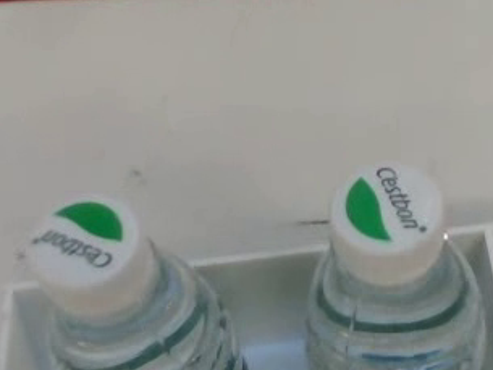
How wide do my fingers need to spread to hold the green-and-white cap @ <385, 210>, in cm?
3.0 cm
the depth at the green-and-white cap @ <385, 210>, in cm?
26.4 cm
